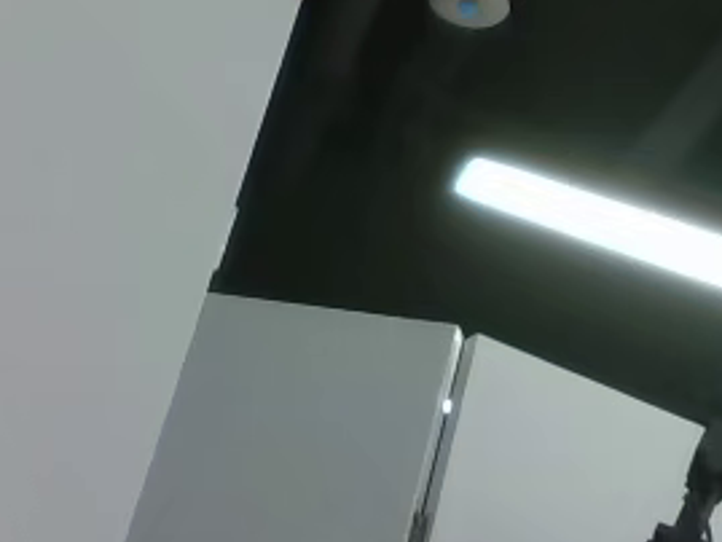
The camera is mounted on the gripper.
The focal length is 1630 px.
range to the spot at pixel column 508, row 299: 196.2 in
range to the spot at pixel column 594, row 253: 183.3 in
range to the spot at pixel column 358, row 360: 59.6 in
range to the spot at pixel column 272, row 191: 198.9 in
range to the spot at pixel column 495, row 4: 158.8 in
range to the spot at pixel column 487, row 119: 179.5 in
